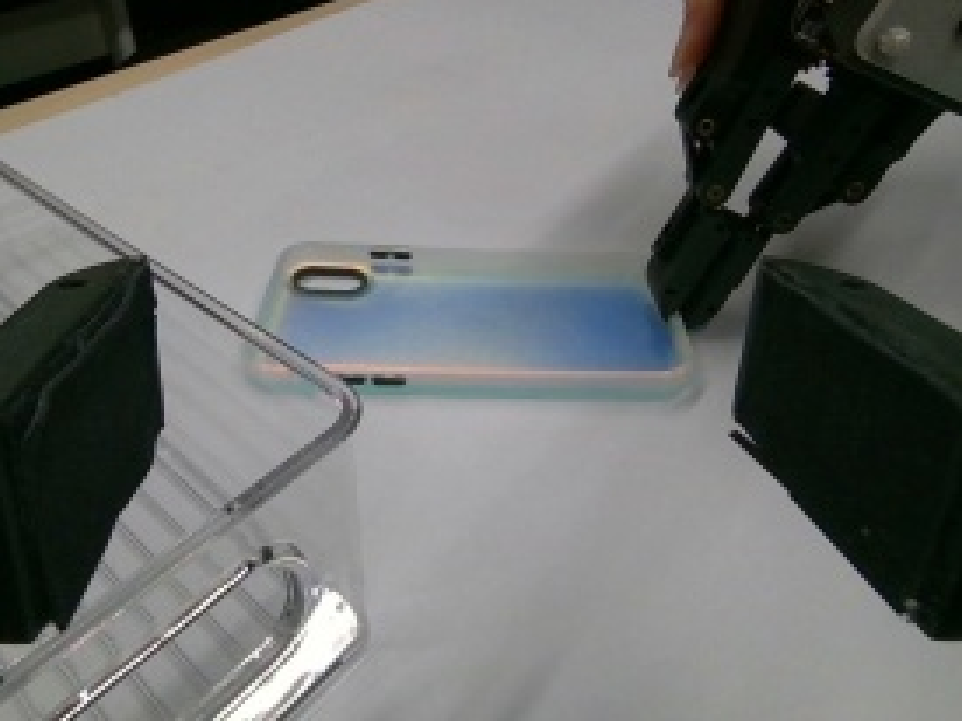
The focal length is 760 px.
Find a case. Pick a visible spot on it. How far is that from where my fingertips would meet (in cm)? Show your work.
Where the fingertips would meet: at (465, 314), depth ≈ 11.2 cm
Case: at (421, 320), depth ≈ 28.3 cm
Forward = object depth - fingertip depth = 28.3 - 11.2 = 17.1 cm
Right of the fingertips ≈ -0.1 cm
Down from the fingertips ≈ 0.5 cm
Distance = sqrt(forward^2 + right^2 + down^2) = sqrt(17.1^2 + (-0.1)^2 + 0.5^2) = 17.1 cm
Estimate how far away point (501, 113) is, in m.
0.438
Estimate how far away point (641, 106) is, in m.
0.441
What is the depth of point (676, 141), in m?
0.402
